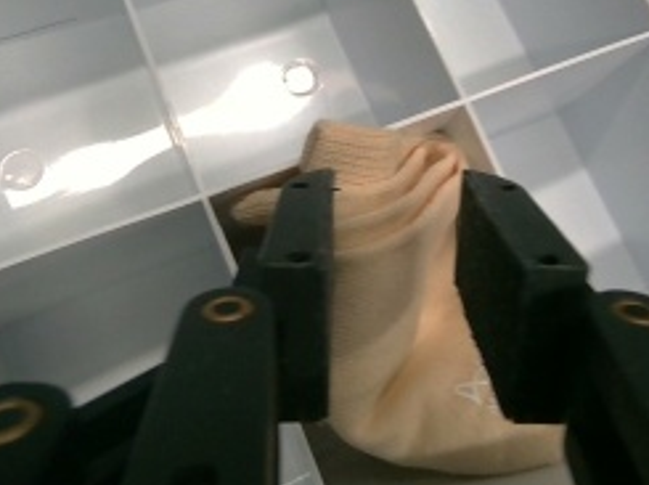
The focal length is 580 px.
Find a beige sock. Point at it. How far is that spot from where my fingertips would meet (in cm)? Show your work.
Where the fingertips would meet: at (391, 224), depth ≈ 11.4 cm
Beige sock: at (414, 406), depth ≈ 12.5 cm
Ahead = object depth - fingertip depth = 12.5 - 11.4 = 1.1 cm
Right of the fingertips ≈ 0.6 cm
Down from the fingertips ≈ 4.1 cm
Total distance = sqrt(ahead^2 + right^2 + down^2) = sqrt(1.1^2 + 0.6^2 + 4.1^2) = 4.3 cm
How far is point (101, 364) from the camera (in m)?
0.150
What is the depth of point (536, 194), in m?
0.187
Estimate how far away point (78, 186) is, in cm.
16.2
